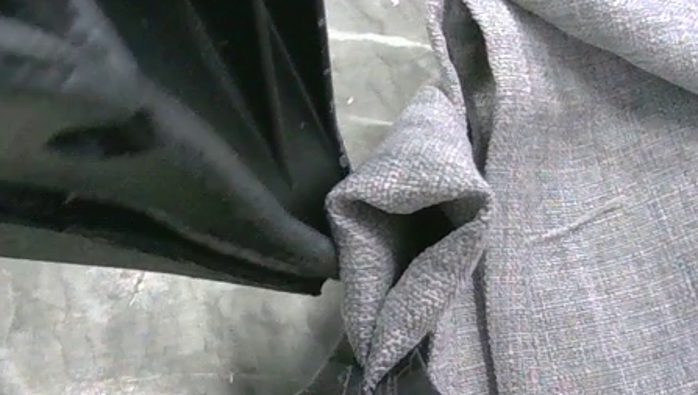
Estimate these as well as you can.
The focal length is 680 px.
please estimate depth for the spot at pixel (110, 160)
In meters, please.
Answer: about 0.064 meters
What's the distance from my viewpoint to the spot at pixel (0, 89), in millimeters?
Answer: about 47 millimeters
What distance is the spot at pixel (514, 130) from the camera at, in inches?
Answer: about 6.1 inches
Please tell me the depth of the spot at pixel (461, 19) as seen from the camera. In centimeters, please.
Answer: about 16.1 centimeters
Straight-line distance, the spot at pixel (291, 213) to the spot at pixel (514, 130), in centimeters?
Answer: about 7.3 centimeters
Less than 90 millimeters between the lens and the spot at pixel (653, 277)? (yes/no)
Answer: no
